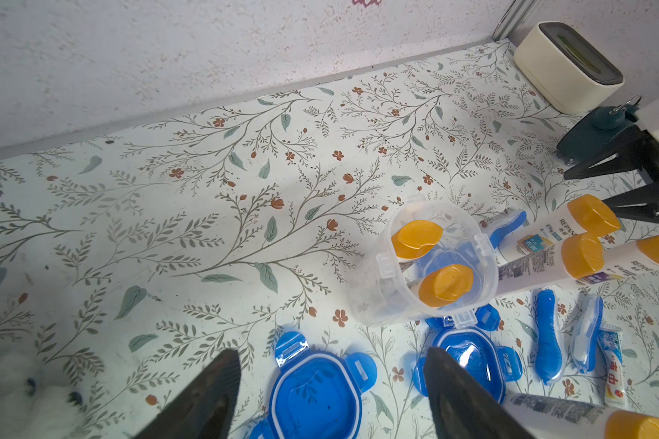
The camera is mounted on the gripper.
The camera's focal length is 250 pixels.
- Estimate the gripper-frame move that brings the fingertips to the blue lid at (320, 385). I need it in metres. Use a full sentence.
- In the tool frame, the blue lid at (320, 385) is offset from the fingertips by 0.018 m to the left, 0.152 m down and 0.084 m forward.
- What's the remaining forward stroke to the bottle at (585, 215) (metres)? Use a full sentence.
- Only counting the approach direction, the bottle at (585, 215) is forward of the fingertip plane by 0.170 m.
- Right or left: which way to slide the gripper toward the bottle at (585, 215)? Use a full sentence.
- Relative to the gripper, the bottle at (585, 215) is on the right.
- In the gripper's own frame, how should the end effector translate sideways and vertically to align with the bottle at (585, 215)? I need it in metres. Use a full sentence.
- To line the gripper up with the bottle at (585, 215) in its own frame, it should move 0.256 m to the right and 0.025 m down.
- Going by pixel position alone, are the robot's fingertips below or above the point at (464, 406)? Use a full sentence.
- The robot's fingertips appear above the point at (464, 406) in the picture.
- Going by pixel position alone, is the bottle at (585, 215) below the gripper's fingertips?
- No.
